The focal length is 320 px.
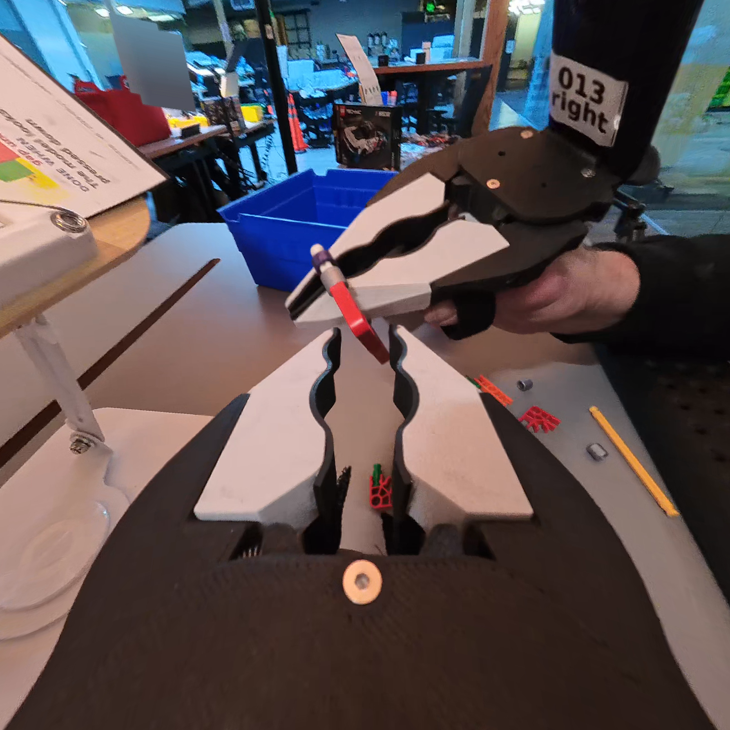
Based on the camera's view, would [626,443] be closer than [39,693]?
No

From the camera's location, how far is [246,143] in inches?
108.94

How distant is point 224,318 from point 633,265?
40.5 centimetres

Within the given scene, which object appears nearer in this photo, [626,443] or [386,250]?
[386,250]

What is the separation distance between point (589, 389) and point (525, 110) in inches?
234.26

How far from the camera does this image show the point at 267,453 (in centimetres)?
7.6

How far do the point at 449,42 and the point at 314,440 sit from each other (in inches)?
270.40

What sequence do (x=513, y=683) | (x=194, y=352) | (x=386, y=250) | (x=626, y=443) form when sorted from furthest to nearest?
(x=194, y=352)
(x=626, y=443)
(x=386, y=250)
(x=513, y=683)

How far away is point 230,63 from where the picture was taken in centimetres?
246.8

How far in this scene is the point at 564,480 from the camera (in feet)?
0.226

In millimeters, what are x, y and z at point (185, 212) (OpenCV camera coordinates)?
(-1594, -1365, 2795)

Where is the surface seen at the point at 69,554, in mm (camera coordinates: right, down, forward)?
(-183, 117, 196)

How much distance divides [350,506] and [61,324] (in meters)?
0.441

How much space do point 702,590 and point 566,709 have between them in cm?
23.0

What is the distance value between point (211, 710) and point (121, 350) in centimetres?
41.3

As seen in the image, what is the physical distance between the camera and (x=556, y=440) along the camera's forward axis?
0.248 meters

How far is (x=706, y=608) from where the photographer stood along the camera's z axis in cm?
17.1

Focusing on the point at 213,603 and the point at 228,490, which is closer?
the point at 213,603

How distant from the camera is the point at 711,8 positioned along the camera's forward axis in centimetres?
222.0

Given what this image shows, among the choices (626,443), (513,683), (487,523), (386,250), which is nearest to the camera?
(513,683)

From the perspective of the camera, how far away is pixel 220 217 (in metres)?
2.955

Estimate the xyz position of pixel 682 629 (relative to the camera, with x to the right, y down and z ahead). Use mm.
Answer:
(165, 137, 166)

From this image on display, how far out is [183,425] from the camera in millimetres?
273
